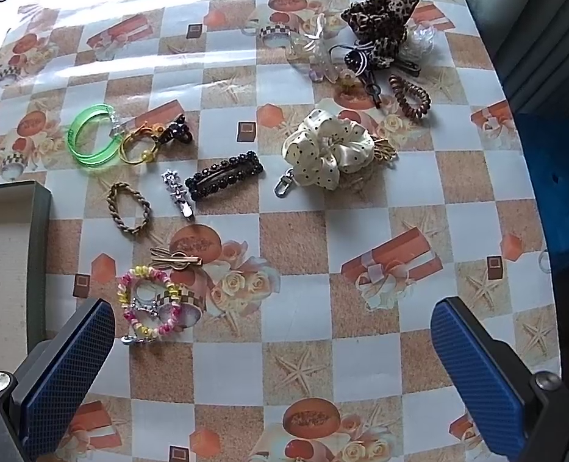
[request] Depth check: which is nearer the camera, point x=344, y=184 or point x=158, y=415?
[reply] point x=158, y=415
[request] Which one's further back, point x=344, y=380 or point x=10, y=381?
[reply] point x=344, y=380
[request] For point x=379, y=63 and point x=355, y=357, how much farther from the camera is the first?
[reply] 0.060 meters
[request] Let me check the distance from point x=158, y=415 to point x=344, y=184.
[reply] 0.301 meters
[request] Let me know whether point x=379, y=366 is farther from the camera than 0.69 meters.
[reply] nope
